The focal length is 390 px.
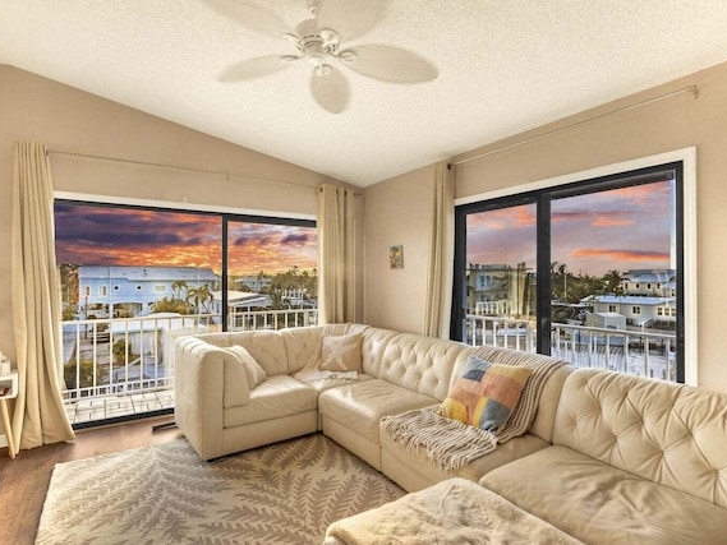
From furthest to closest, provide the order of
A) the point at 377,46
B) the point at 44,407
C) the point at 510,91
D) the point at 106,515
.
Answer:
the point at 44,407 → the point at 510,91 → the point at 106,515 → the point at 377,46

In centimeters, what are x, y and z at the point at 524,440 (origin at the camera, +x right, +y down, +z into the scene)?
(91, 96, 226)

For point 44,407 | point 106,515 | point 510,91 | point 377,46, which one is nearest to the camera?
point 377,46

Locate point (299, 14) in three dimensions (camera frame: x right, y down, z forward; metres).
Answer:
(-0.35, -1.39, 2.12)

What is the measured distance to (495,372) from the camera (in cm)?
251

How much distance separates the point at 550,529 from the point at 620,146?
2.32 meters

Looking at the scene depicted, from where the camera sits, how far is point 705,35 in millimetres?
1990

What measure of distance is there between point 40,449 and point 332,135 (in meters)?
3.55

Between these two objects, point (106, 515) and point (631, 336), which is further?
point (631, 336)

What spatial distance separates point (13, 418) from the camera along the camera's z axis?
3014 millimetres

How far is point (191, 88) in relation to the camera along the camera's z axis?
10.2 ft

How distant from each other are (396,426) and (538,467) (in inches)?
33.4

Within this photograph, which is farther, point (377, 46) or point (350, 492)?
point (350, 492)

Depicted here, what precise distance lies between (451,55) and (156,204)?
294 centimetres

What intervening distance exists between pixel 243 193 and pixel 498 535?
374 cm

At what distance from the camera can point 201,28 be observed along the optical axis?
2.35 m

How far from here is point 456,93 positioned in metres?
2.74

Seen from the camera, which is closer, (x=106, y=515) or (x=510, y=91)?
(x=106, y=515)

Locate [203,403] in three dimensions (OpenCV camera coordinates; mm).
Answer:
(-1144, 939, 2798)

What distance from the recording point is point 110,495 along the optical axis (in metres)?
2.41

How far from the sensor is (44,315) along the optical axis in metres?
3.11

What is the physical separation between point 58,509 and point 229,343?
5.25 ft

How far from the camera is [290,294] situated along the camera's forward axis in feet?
16.6
